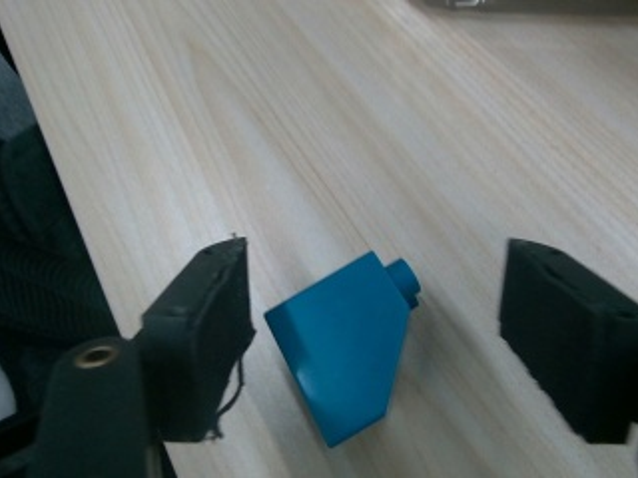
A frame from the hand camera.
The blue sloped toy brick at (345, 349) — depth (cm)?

roughly 9.2 cm

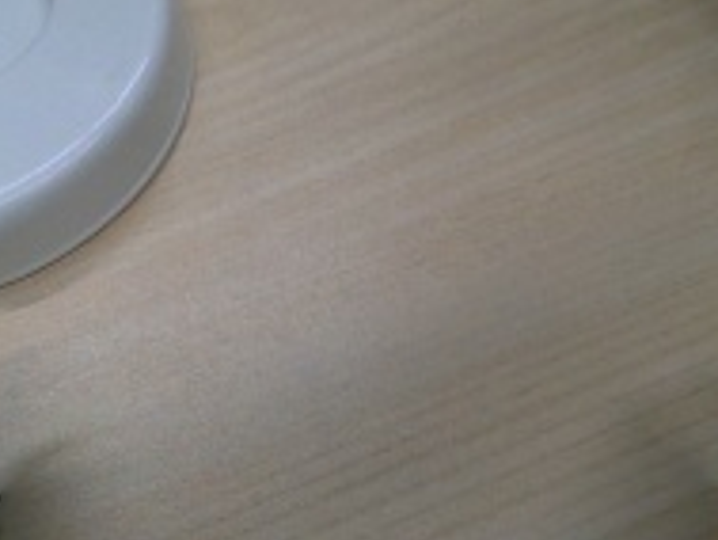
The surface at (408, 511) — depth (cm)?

roughly 10.0 cm

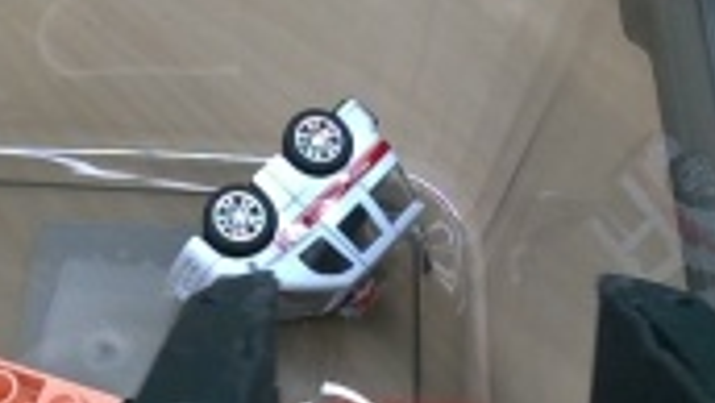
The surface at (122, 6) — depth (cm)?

roughly 30.0 cm

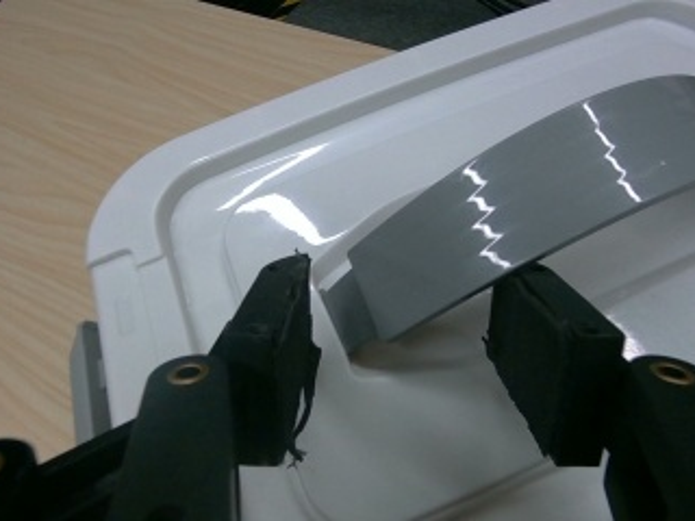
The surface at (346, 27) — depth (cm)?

roughly 142.5 cm

